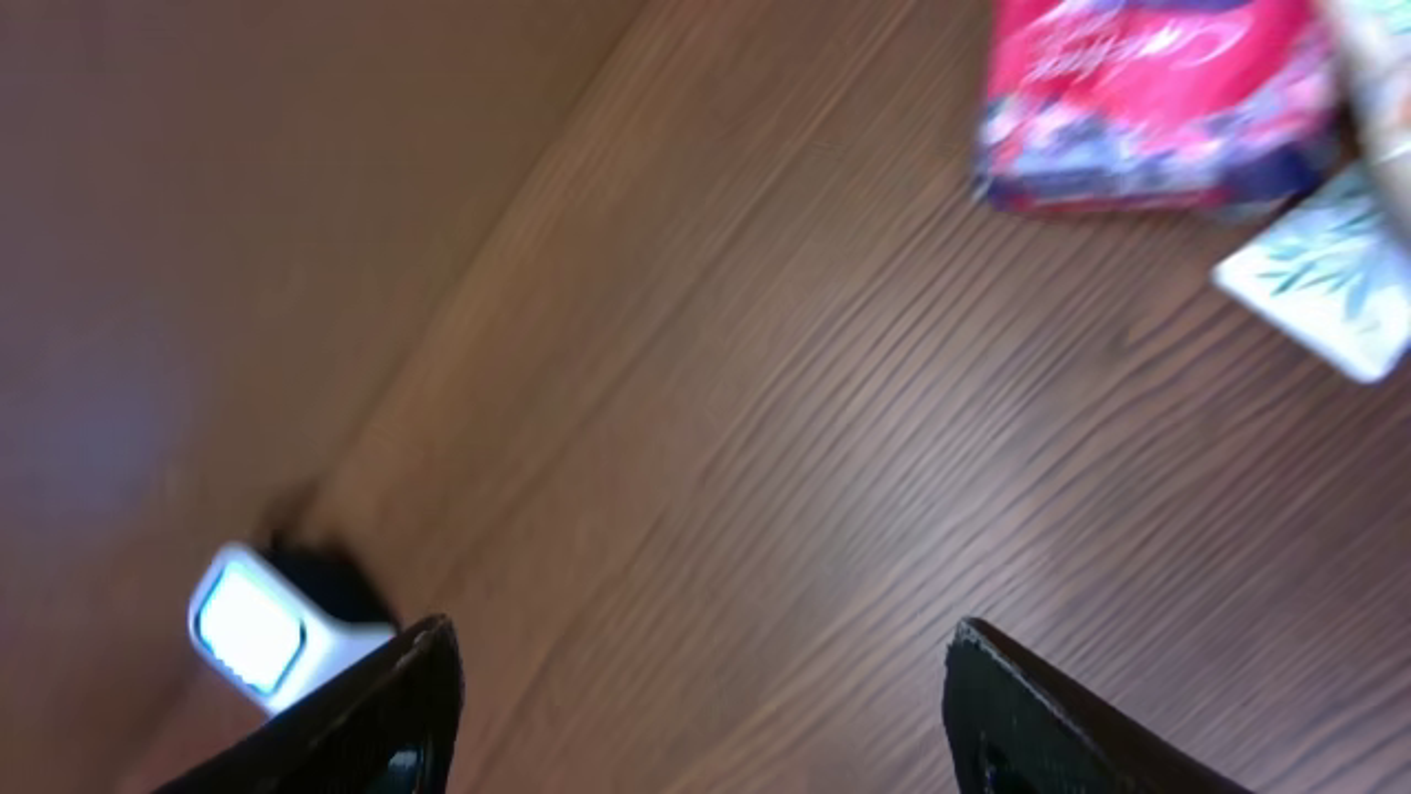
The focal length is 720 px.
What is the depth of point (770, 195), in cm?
43.8
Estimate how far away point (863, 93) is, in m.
0.416
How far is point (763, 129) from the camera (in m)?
0.444
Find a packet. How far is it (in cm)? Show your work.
Location: (1319, 274)
Endpoints: (1284, 218), (1394, 364)
Size in the image = √((1394 − 1284)² + (364 − 218)²) = 183 px
Actual size ≈ 7.1 cm
Distance from the camera = focal length × actual size / size in the image = 720 × 7.1 / 183 = 27.9 cm
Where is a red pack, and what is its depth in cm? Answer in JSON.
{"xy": [1158, 98], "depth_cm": 28.5}
